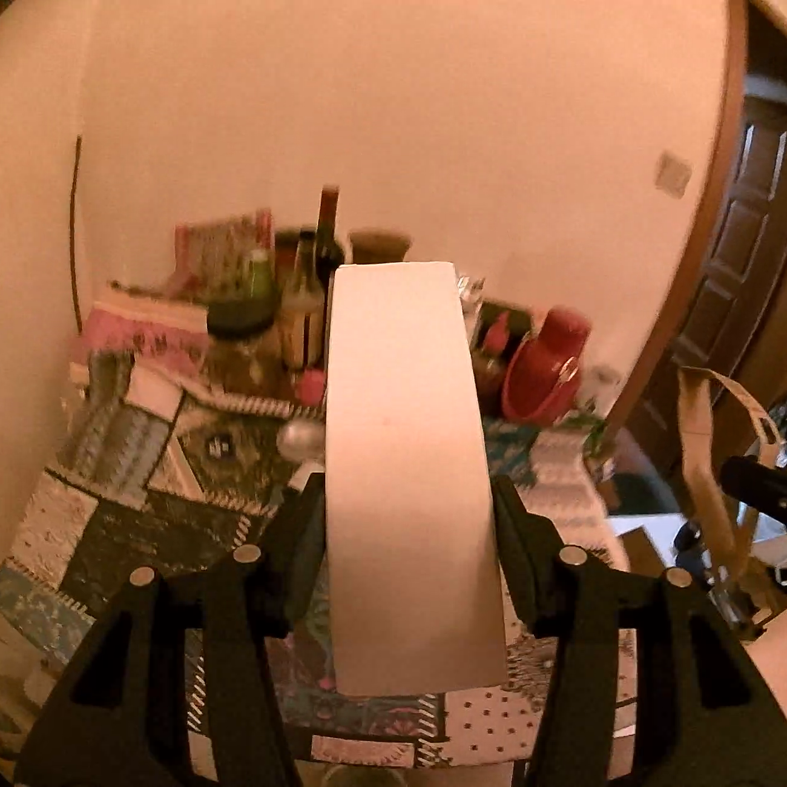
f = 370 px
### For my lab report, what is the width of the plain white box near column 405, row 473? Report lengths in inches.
~1.9 in

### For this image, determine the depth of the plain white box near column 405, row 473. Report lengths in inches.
~4.3 in

